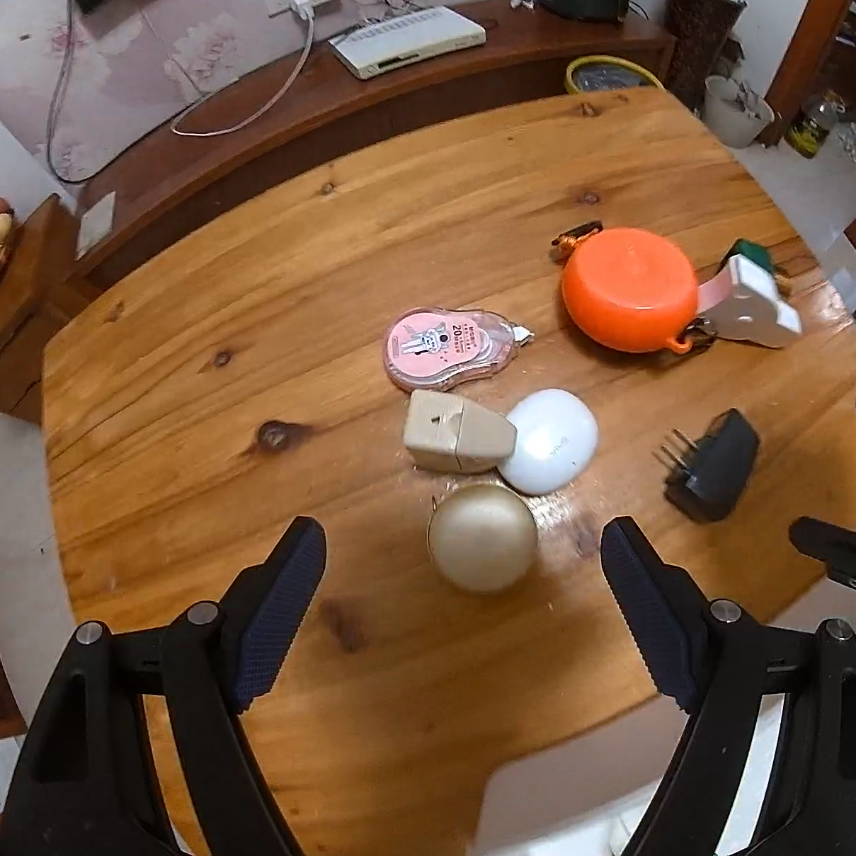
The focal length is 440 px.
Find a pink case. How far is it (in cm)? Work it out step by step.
Location: (432, 349)
Edges: (384, 349), (518, 347)
Size in the image = sqrt((518 - 384)^2 + (349 - 347)^2) = 134 px
Physical size: about 7.0 cm
Distance from the camera = focal length * physical size / size in the image = 440 * 7.0 / 134 = 23.0 cm
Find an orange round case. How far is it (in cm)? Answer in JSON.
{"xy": [629, 285], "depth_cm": 19.9}
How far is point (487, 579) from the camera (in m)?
0.19
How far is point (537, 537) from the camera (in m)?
0.20
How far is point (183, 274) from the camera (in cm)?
27.0
